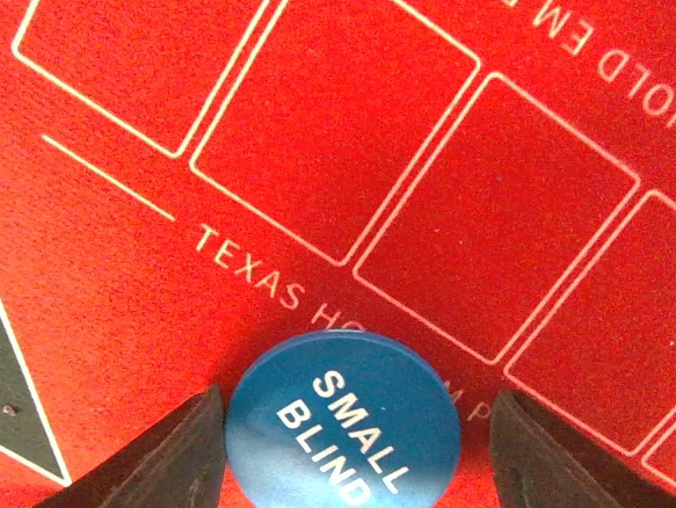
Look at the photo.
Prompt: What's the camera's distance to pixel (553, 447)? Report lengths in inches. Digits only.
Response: 2.6

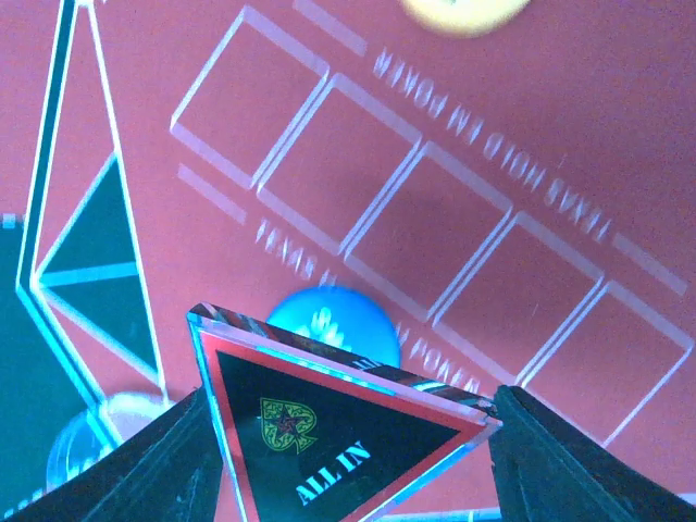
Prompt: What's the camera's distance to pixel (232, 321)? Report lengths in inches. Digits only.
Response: 3.2

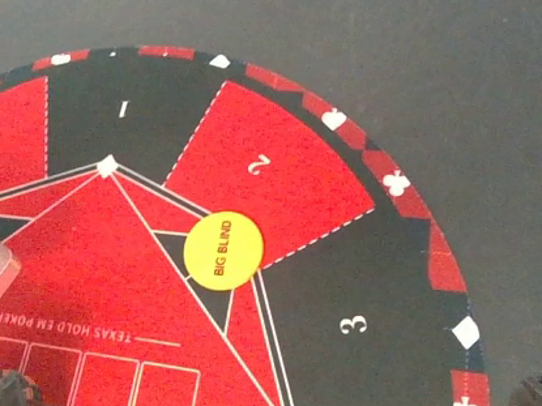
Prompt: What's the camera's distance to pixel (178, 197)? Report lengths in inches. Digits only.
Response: 12.9

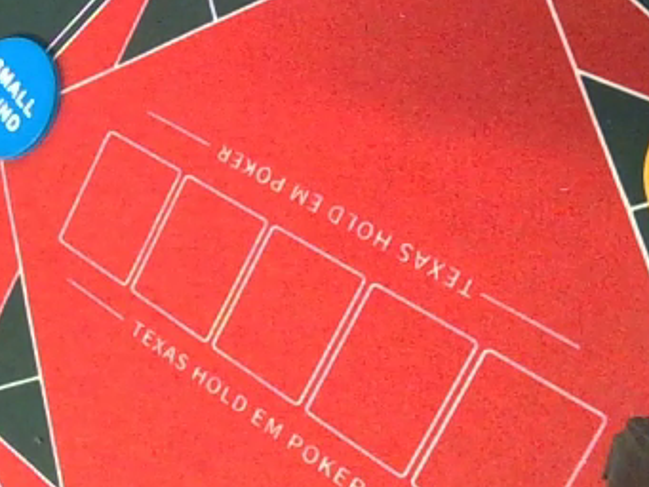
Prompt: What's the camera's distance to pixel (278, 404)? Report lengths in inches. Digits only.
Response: 9.3

